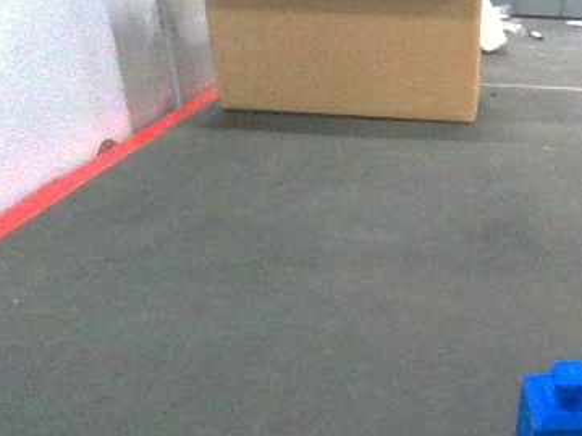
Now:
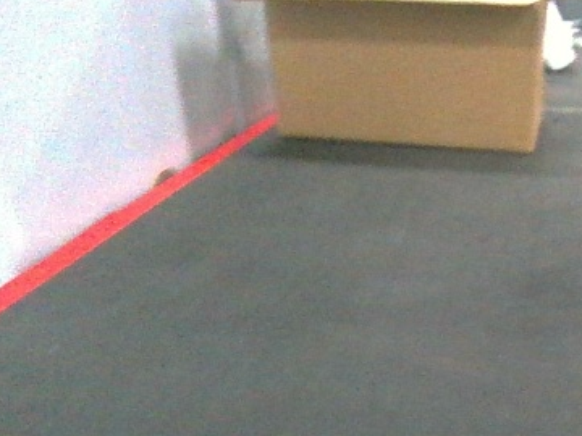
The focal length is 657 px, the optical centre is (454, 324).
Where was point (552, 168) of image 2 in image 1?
[493, 135]
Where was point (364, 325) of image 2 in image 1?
[330, 270]
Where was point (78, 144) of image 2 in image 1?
[17, 107]
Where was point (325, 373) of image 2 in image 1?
[297, 311]
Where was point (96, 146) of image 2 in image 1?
[35, 110]
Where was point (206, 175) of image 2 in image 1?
[148, 145]
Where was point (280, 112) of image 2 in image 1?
[220, 84]
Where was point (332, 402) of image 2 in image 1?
[307, 334]
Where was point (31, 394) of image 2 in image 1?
out of view
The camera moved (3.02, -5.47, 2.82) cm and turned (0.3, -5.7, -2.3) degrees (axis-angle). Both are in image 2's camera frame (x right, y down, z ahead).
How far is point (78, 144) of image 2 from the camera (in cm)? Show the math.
In image 1: (17, 107)
Lens distortion: small
Corrected for the turn = (17, 107) rotated by (-0.3, 5.7, 2.3) degrees = (115, 108)
Disparity in x = 115 - 78 = 37 px
Pixels from centre = 115 - 454 = -339 px
Depth = (focal length * move right - pixels from centre * move ahead) / disparity = (657 * 3.02 - (-339) * 2.82) / 37 = (1984.14 - (-955.98)) / 37 = 2940.12 / 37 = 79.5 cm
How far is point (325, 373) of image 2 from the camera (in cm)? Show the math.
In image 1: (297, 311)
Lens distortion: small
Corrected for the turn = (297, 311) rotated by (-0.3, 5.7, 2.3) degrees = (365, 310)
Disparity in y = 310 - 373 = -63 px
Pixels from centre = 310 - 324 = -14 px
Depth = (focal length * move down - pixels from centre * move ahead) / disparity = (657 * (-5.47) - (-14) * 2.82) / (-63) = (-3593.79 - (-39.48)) / (-63) = -3554.31 / (-63) = 56.4 cm
